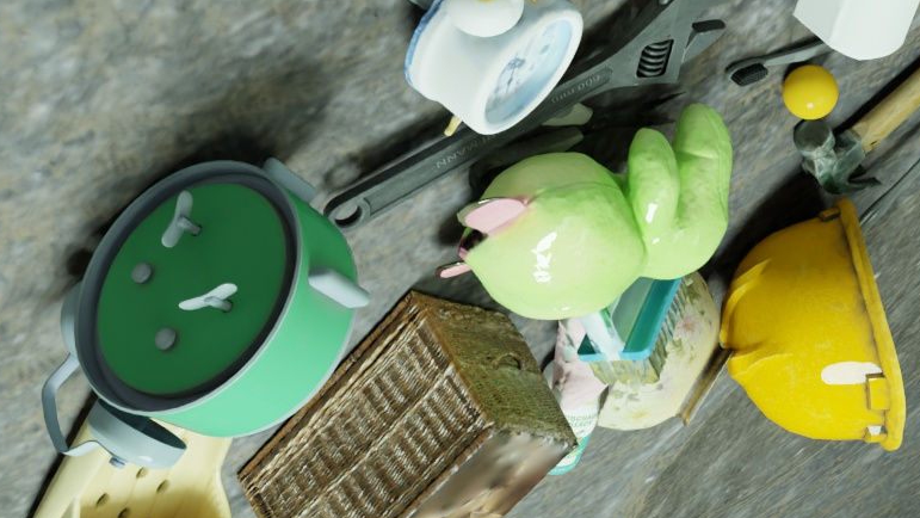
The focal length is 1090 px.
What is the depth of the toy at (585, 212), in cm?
68.2
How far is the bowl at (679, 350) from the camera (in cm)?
87.8
